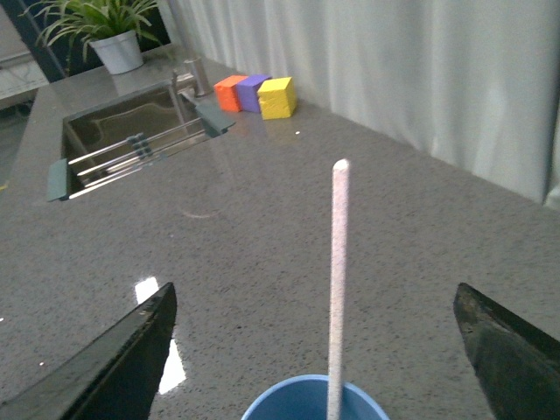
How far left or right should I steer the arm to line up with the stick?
It comes to 16 mm right.

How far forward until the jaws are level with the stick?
It's 51 mm.

